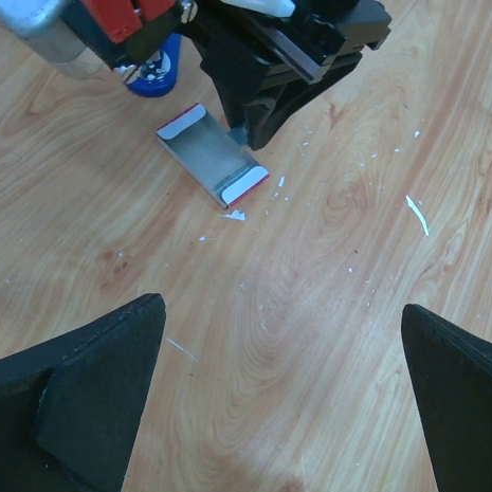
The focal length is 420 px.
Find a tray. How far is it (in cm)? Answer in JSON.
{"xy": [211, 156], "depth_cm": 28.4}
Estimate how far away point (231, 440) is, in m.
0.240
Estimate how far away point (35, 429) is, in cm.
7.5
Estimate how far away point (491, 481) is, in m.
0.083
